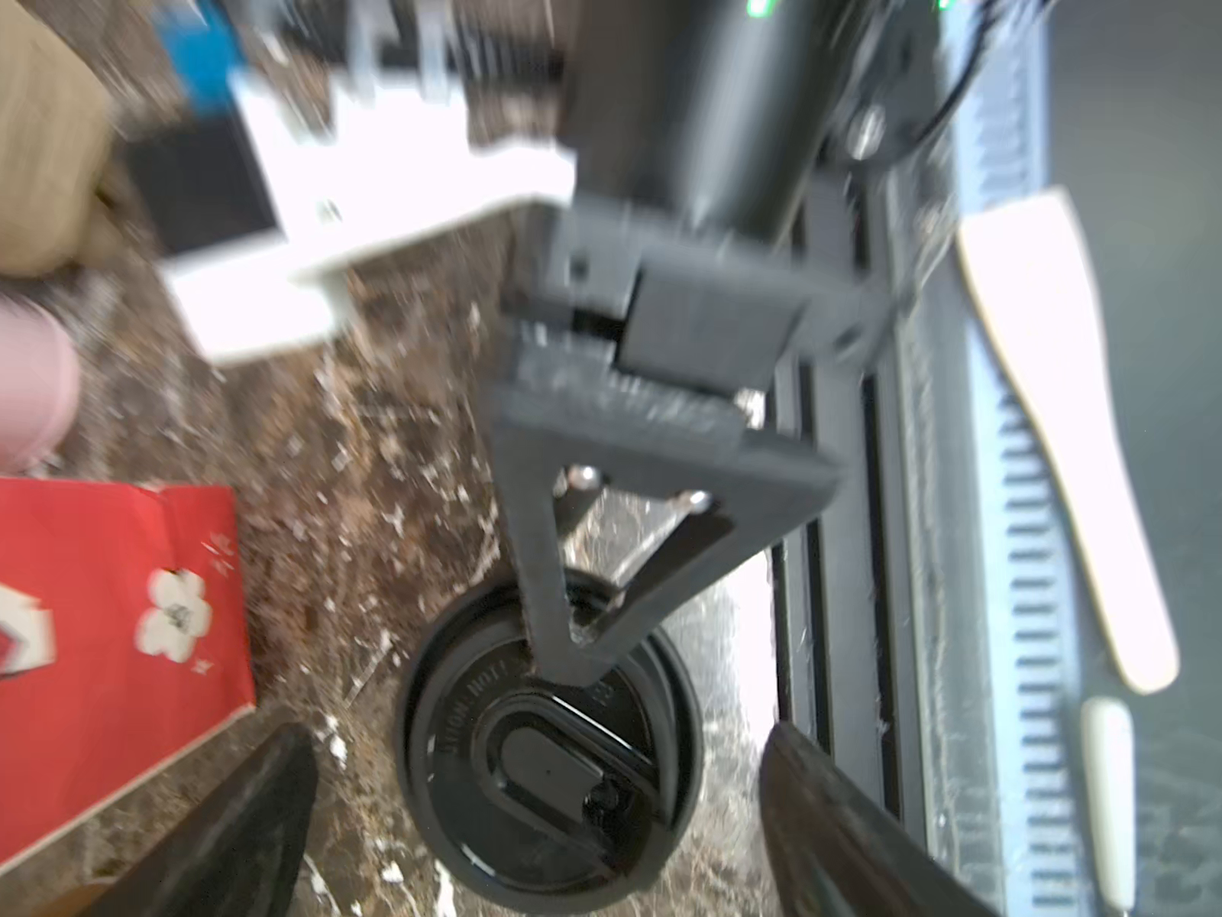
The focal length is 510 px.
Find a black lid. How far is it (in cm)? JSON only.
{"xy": [551, 793], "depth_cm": 13.2}
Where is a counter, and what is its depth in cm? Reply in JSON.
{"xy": [349, 476], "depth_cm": 26.9}
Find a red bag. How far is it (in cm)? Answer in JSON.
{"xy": [9, 635], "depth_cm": 15.5}
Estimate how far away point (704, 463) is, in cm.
8.8
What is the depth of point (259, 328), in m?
0.111
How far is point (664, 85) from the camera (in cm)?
9.0
